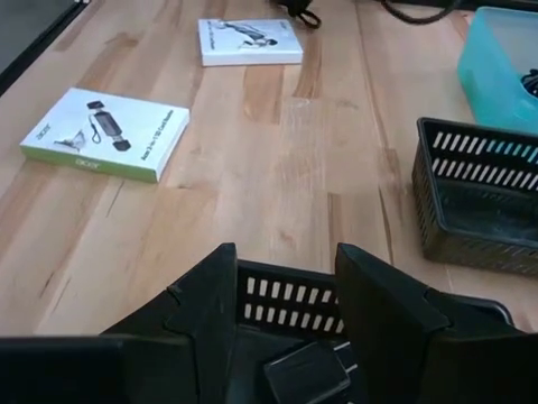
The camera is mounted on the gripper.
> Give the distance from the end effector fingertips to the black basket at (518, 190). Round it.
29 cm
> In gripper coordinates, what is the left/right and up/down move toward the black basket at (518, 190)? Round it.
right: 21 cm, down: 4 cm
